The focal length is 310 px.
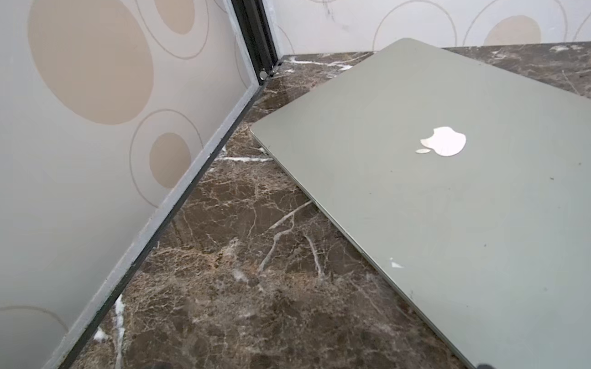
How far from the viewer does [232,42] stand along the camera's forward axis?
0.445m

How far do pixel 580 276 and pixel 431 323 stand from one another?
0.080 meters

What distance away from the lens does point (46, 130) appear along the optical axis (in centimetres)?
24.9

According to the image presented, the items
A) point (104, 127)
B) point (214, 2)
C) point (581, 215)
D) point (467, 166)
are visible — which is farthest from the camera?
point (214, 2)

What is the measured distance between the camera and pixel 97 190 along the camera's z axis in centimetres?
28.2

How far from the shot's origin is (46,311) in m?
0.248

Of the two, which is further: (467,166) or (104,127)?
(104,127)

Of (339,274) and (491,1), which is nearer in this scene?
(339,274)

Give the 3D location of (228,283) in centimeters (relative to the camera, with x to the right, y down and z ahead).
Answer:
(-4.5, 6.4, 20.8)

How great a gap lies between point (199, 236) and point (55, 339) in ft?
0.467

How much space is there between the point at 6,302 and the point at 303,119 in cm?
26.1

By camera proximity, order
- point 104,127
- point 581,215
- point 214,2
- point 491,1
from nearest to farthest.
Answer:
point 581,215, point 104,127, point 491,1, point 214,2

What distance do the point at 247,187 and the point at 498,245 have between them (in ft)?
0.621

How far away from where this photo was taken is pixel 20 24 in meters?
0.236

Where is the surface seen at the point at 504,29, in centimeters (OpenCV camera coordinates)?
(24.5, -16.8, 35.4)

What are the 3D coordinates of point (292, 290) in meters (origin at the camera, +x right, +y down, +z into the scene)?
(-0.001, 0.064, 0.193)

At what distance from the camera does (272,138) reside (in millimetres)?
288

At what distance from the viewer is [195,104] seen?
0.383 m

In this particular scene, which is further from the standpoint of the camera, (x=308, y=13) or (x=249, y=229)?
(x=308, y=13)

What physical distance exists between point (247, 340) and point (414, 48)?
317 mm

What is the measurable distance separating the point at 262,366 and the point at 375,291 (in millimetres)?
76

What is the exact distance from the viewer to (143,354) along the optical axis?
0.621ft

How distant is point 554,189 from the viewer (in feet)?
0.596
